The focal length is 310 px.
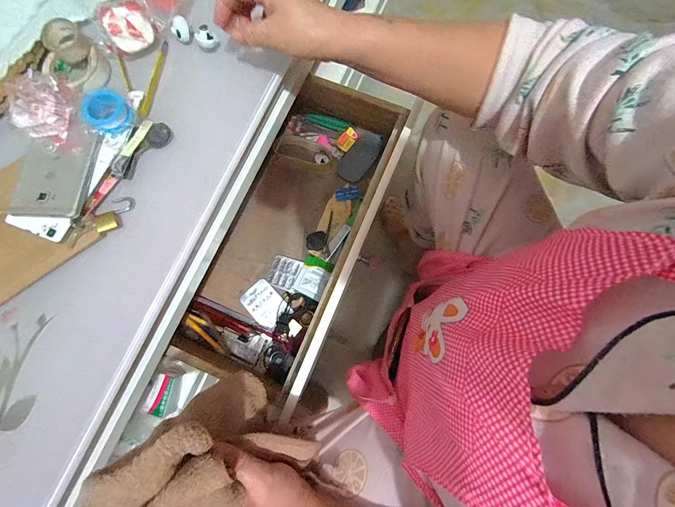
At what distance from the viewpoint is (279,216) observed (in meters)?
0.542

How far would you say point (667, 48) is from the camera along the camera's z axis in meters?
0.204

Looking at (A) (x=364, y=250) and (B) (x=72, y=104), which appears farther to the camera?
(A) (x=364, y=250)

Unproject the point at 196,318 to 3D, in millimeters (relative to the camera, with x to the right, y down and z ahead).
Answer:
(-228, 105, 496)

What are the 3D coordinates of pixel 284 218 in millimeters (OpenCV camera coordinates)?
(-94, -62, 542)

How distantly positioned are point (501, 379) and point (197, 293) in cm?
46.7

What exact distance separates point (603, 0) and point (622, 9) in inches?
2.94

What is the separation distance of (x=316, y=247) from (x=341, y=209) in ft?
0.262

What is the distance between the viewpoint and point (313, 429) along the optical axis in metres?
0.385

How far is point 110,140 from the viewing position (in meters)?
0.337

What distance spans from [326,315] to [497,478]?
28.4 centimetres

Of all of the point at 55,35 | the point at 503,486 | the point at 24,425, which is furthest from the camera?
the point at 55,35

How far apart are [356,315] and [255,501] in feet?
1.855

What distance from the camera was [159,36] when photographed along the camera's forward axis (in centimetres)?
38.2

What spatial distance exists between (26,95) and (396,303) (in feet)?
2.429

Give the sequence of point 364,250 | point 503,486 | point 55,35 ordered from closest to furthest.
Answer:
point 503,486, point 55,35, point 364,250

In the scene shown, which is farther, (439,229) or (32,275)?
(439,229)

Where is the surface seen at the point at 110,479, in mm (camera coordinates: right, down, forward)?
(-157, 156, 212)

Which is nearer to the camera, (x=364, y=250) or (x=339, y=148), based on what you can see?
(x=339, y=148)

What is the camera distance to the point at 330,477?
33.7cm

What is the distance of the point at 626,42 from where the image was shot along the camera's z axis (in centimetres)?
23.3

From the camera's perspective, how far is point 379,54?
29.9 centimetres

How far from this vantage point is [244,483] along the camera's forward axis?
26.4 centimetres
